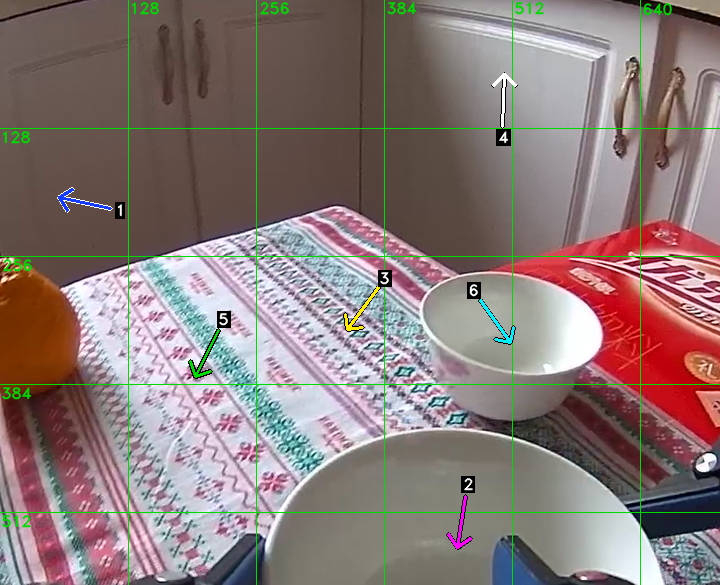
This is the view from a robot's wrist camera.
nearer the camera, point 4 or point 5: Point 5.
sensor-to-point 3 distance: 17.3 inches.
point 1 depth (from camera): 37.1 inches.
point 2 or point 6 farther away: Point 6.
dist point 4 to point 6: 25.9 inches.
